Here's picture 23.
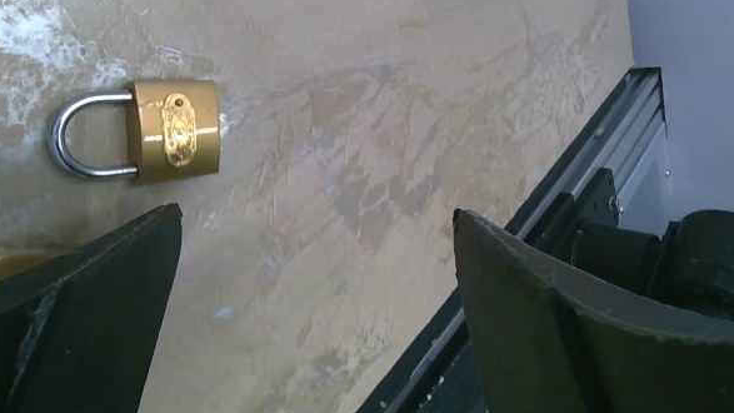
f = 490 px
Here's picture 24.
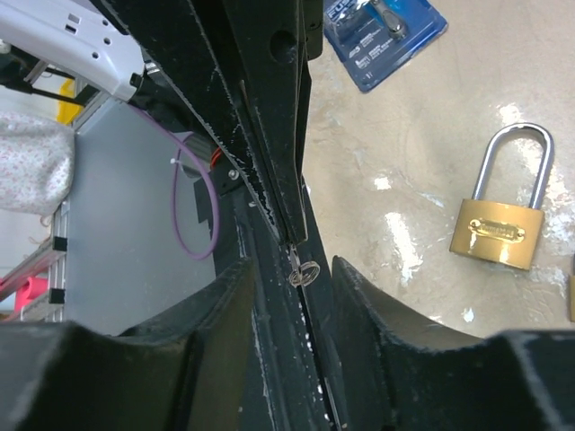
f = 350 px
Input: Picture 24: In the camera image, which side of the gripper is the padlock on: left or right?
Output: right
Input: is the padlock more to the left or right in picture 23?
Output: left
